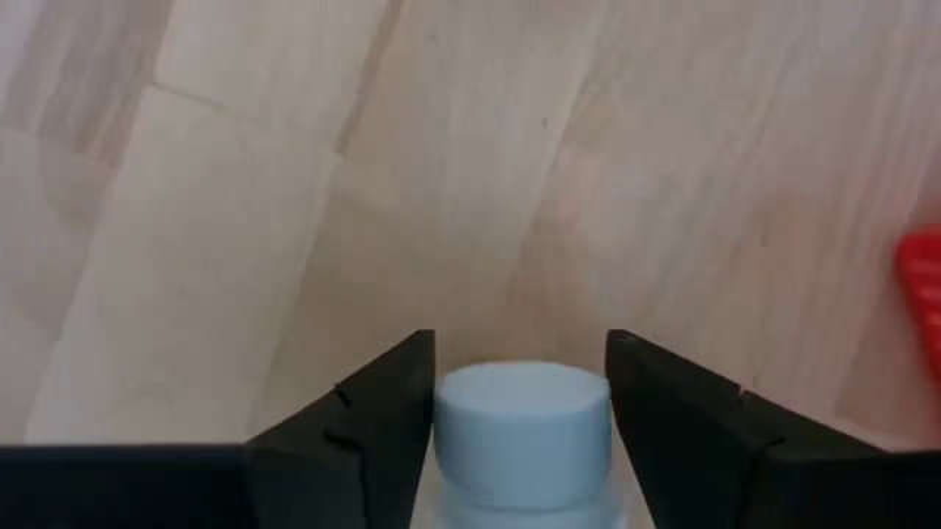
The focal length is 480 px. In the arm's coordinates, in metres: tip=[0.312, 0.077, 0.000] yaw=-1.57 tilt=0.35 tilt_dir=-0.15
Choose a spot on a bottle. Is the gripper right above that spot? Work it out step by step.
Bottle: at (522, 428)
Going straight down, the gripper lands at: (518, 347)
Offset right in the image ≈ -0.004 m
Offset up in the image ≈ -0.009 m
Image right, in the arm's axes = (cos(yaw), sin(yaw)) = (cos(-1.57), sin(-1.57)) = (0.001, -1.000)
Image up, in the arm's axes = (-sin(yaw), cos(yaw)) = (1.000, 0.001)
Move = offset right * image right + offset up * image up = -0.004 * (0.001, -1.000) + (-0.009) * (1.000, 0.001) = (-0.009, 0.004) m
New position = tip + move = (0.312, 0.077) + (-0.009, 0.004) = (0.303, 0.081) m
Distance to move = sqrt((-0.009)^2 + 0.004^2) = 0.010 m
Lined up (within 0.02 m)? 0.010 < 0.02, so yes
